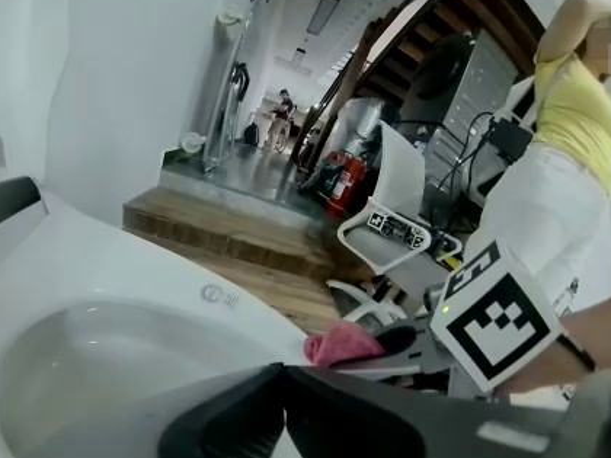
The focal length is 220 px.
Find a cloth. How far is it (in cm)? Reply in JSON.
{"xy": [344, 346], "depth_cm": 20.2}
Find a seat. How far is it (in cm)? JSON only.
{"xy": [152, 288], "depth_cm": 25.1}
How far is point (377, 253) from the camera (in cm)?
87.5
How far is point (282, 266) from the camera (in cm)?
106.4
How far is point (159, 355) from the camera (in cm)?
31.9
